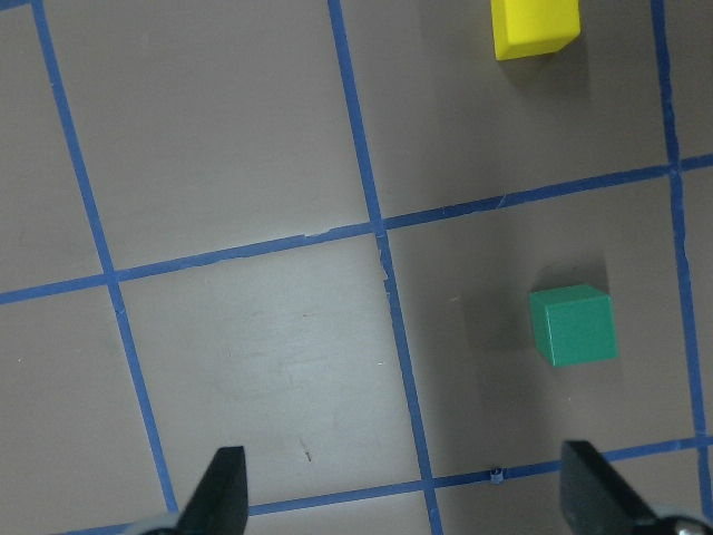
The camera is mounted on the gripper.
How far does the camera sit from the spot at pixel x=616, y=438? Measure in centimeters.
45.0 cm
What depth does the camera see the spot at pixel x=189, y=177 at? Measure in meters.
0.435 m
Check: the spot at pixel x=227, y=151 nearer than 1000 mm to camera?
yep
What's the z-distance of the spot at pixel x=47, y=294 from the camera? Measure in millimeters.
458 mm
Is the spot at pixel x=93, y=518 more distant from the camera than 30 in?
nope
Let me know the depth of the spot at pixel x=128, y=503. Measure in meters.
0.487 m
